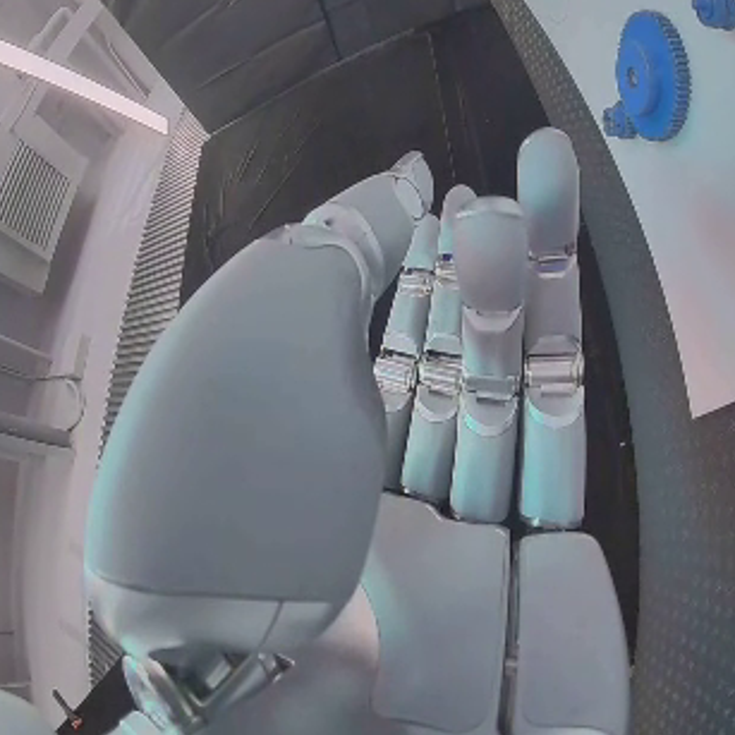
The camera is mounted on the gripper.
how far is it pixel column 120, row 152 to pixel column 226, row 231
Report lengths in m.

Approx. 1.369 metres.

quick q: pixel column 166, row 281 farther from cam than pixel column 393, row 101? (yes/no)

Yes.

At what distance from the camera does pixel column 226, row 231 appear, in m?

Approx. 0.981 metres.

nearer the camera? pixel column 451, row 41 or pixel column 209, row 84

Pixel column 451, row 41.

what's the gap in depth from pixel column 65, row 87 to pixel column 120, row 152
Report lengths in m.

Approx. 0.703 metres.

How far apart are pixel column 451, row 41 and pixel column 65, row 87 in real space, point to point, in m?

Approx. 1.569 metres.

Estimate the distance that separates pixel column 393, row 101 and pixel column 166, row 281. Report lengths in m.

Approx. 0.965 metres.

